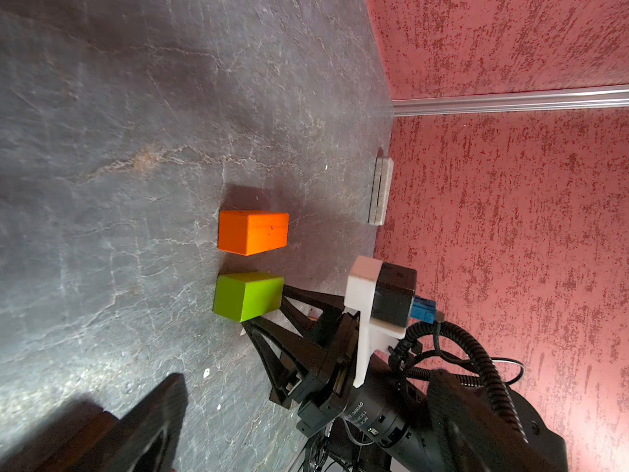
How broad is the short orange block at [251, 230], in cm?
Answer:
Looks like 3.2 cm.
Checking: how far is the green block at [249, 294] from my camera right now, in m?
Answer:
0.211 m or so.
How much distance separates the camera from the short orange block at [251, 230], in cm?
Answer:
20.1 cm from the camera.
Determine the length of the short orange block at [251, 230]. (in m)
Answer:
Best guess, 0.061 m.
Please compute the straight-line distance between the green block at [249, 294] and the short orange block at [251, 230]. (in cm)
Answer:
Around 4.8 cm, point to point.
